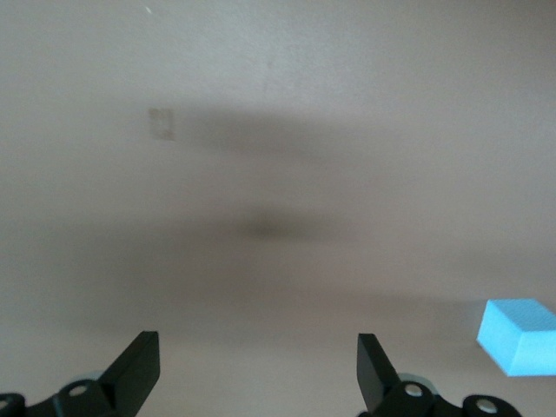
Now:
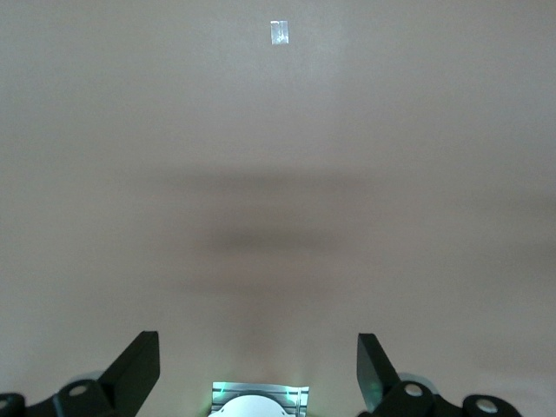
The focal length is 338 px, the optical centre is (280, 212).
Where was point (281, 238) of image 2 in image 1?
[164, 384]
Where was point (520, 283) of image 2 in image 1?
out of view
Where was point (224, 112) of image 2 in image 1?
[77, 226]
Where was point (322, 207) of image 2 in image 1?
[220, 352]
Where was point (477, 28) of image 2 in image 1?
[447, 154]
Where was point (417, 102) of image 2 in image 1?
[357, 238]
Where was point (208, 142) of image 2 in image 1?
[54, 262]
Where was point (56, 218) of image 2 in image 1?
out of view
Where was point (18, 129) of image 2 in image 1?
out of view
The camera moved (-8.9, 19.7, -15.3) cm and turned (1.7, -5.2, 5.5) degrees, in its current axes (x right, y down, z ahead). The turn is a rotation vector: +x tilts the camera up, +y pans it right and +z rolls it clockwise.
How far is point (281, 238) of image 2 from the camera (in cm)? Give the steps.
In image 1: (164, 384)
Lens distortion: small
With the camera's turn undone = (164, 384) rotated by (-1.7, 5.2, -5.5) degrees = (213, 401)
Disparity in y = 401 - 238 = 163 px
Pixels from centre = 401 - 212 = 189 px
Depth = (focal length * move down - pixels from centre * move ahead) / disparity = (338 * 19.7 - 189 * (-15.3)) / 163 = (6658.6 - (-2891.7)) / 163 = 9550.3 / 163 = 58.6 cm
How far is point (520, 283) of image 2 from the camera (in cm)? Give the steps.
In image 1: out of view, so can't triangulate
Depth by eye ≈ 60.8 cm
